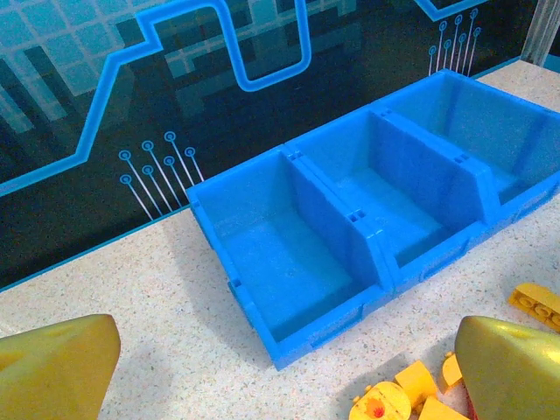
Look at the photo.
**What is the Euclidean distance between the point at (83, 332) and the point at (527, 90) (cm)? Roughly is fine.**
82

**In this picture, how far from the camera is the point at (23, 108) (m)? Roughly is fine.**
0.43

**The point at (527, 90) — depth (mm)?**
657

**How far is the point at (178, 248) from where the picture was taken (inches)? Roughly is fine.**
21

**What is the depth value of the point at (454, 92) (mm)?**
540

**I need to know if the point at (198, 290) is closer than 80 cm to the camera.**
Yes.

